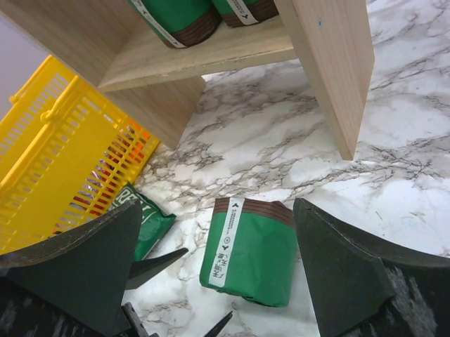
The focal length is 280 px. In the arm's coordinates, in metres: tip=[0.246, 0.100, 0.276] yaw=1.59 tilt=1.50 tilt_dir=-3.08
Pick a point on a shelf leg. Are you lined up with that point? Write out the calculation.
Shelf leg: pixel (328, 31)
Going straight down, the gripper lands at: (334, 292)
Gap right in the picture ≈ 0.090 m (measured in the arm's xy plane; from this camera angle, the point appears left of the landing spot)
Gap up in the picture ≈ 0.206 m
Picture right, in the arm's axes = (cos(yaw), sin(yaw)) = (cos(1.59), sin(1.59)) = (-0.019, 1.000)
Picture up, in the arm's axes = (-sin(yaw), cos(yaw)) = (-1.000, -0.019)
Move = gap right × picture right + gap up × picture up = 0.090 × (-0.019, 1.000) + 0.206 × (-1.000, -0.019) = (-0.208, 0.086) m
New position = tip + move = (0.246, 0.100) + (-0.208, 0.086) = (0.038, 0.186) m
Distance to move = √((-0.208)² + 0.086²) = 0.225 m
Lined up (within 0.02 m)? 0.225 ≥ 0.02, so no
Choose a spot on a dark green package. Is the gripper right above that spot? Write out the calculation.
Dark green package: pixel (249, 260)
Going straight down, the gripper lands at: (334, 292)
Gap right in the picture ≈ -0.061 m
Gap up in the picture ≈ 0.022 m
Picture right, in the arm's axes = (cos(yaw), sin(yaw)) = (cos(1.59), sin(1.59)) = (-0.019, 1.000)
Picture up, in the arm's axes = (-sin(yaw), cos(yaw)) = (-1.000, -0.019)
Move = gap right × picture right + gap up × picture up = -0.061 × (-0.019, 1.000) + 0.022 × (-1.000, -0.019) = (-0.021, -0.061) m
New position = tip + move = (0.246, 0.100) + (-0.021, -0.061) = (0.225, 0.039) m
Distance to move = √((-0.021)² + (-0.061)²) = 0.065 m
Lined up (within 0.02 m)? 0.065 ≥ 0.02, so no
